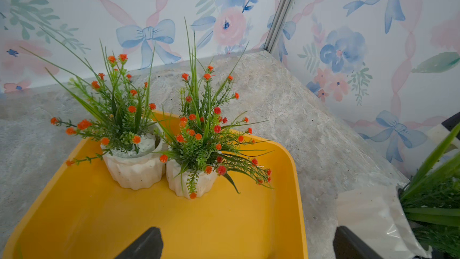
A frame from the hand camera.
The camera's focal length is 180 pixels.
[request] gripper cam: up or down to line up with the potted gypsophila seen at (114, 98)? Answer in a sentence.
[reply] Go up to aim at the potted gypsophila seen at (114, 98).
[request] What's the forward offset of the white pot seen at (206, 179) from the fingertips along the tool axis? Tell me briefly.
[reply] 6.5 inches ahead.
[request] How far ahead of the fingertips is the potted gypsophila seen at (114, 98), measured along the gripper's pointing direction? Tell me briefly.
[reply] Estimated 6.0 inches.
[request] Can you confirm the potted gypsophila seen at (114, 98) lies to the right of the end effector? Yes or no?
[reply] No.
[request] Where does the white pot seen at (206, 179) sit, left or right, with respect to the gripper? Tell me briefly.
[reply] Left, I think.
